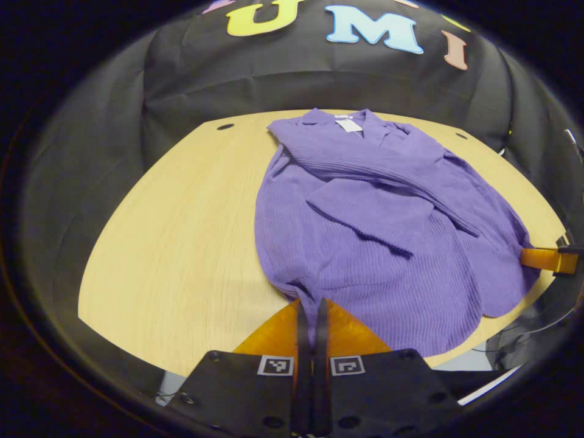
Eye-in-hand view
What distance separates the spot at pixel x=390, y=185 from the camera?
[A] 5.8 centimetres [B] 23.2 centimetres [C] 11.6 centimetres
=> B
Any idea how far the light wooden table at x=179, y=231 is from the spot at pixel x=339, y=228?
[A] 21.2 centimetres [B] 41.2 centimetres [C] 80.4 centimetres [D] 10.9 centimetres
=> A
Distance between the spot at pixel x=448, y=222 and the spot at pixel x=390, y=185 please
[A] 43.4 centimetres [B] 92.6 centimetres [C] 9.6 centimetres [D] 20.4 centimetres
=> C
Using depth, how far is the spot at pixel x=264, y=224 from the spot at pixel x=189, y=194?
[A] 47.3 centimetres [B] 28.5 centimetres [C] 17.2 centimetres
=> C
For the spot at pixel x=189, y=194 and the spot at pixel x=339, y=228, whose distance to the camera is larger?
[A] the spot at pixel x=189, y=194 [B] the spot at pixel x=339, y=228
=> A
